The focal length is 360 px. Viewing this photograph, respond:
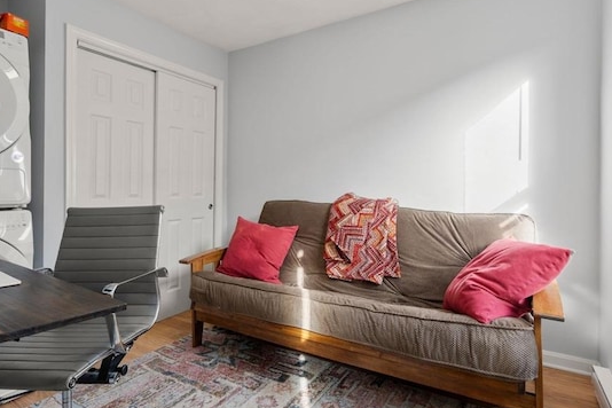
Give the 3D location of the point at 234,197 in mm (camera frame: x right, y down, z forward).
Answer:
(-703, -59, 3492)

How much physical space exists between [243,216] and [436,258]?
1877 millimetres

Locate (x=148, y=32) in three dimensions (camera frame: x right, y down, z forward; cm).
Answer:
(-123, -133, 280)

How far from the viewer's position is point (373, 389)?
196cm

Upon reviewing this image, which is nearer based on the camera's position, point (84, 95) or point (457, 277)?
point (457, 277)

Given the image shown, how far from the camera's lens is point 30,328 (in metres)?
0.79

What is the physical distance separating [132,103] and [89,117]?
357 mm

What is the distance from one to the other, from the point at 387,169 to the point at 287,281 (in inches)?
43.8

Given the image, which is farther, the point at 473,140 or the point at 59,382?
the point at 473,140

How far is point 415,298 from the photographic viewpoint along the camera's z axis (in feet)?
7.20

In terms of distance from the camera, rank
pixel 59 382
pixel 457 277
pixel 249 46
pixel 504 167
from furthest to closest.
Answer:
pixel 249 46, pixel 504 167, pixel 457 277, pixel 59 382

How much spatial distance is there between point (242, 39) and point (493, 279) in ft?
9.16

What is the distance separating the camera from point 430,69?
2.52 metres

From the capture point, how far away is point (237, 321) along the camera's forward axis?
7.27 feet

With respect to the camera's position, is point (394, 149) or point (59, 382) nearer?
point (59, 382)

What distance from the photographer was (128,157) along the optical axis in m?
2.75

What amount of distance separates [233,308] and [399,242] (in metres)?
1.14

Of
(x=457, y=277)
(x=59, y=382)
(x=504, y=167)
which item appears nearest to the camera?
(x=59, y=382)

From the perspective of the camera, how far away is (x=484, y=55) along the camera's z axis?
91.9 inches

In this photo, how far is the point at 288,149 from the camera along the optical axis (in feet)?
10.3

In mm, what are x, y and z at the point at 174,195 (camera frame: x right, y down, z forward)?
(-1142, -73, 3096)

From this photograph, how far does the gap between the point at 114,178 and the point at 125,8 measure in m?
1.25

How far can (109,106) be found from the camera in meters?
2.61
